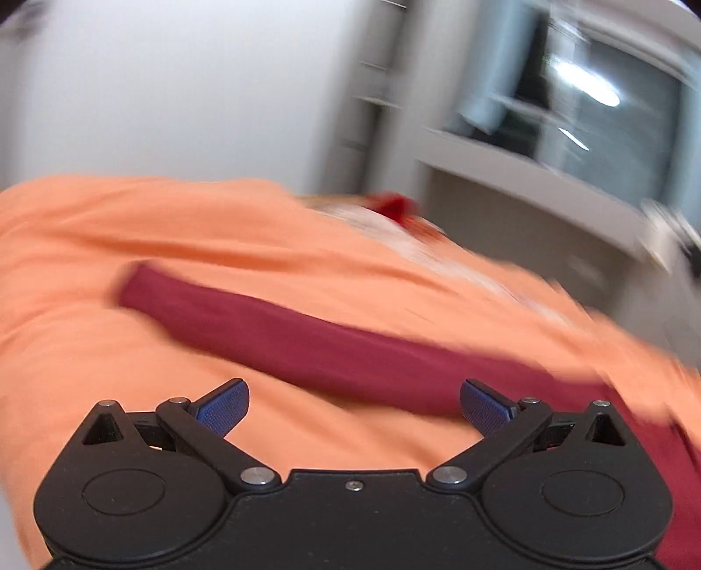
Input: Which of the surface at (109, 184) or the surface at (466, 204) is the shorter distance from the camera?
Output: surface at (109, 184)
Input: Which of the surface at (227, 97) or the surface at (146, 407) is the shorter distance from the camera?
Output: surface at (146, 407)
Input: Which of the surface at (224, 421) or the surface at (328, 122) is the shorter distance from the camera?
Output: surface at (224, 421)
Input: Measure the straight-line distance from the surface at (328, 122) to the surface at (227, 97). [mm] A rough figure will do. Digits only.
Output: 685
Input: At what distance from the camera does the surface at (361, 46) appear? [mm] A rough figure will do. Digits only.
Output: 1541
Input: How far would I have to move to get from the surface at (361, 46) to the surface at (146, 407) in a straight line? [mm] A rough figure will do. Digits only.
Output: 2123
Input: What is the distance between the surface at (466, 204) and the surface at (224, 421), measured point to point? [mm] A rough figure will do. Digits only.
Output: 2265
